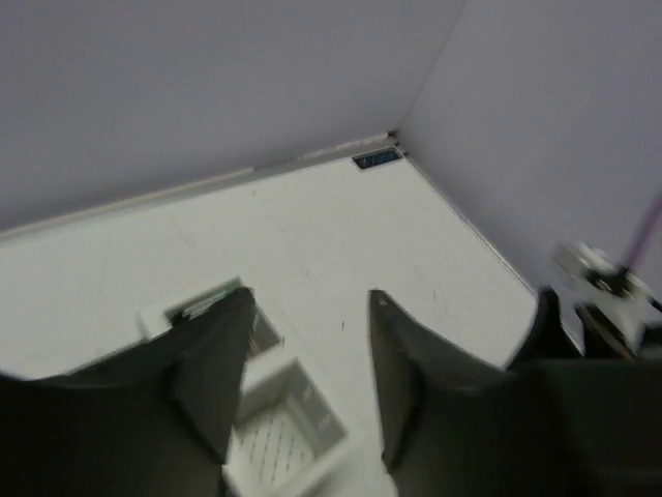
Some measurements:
[request] Who's farther from the camera here, pixel (121, 110) or pixel (50, 74)?
[reply] Pixel (121, 110).
[request] Say which is nearer to the lens: pixel (176, 94) or pixel (231, 144).
[reply] Pixel (176, 94).
[request] How far is pixel (222, 117) from where the picture was taken (cm)? A rough figure will do. Don't use digits.
[reply] Fifty-four centimetres.
[request] Please tell me the depth of pixel (622, 184) as seen from the camera. Use cm. A rough figure will do. Don't use digits.
[reply] Fifty-six centimetres.
[request] How far from pixel (222, 117) is pixel (231, 144) (cm)? A rough figure will do. Don't use digits.
[reply] Five centimetres.
[request] Please tell me the depth of pixel (602, 234) as seen from the camera. Use cm. A rough figure will do. Don't use digits.
[reply] Sixty centimetres.
[request] How far are pixel (176, 94) and pixel (121, 110) from each other (cm)? A rough figure will do. Don't use digits.
[reply] Six centimetres.
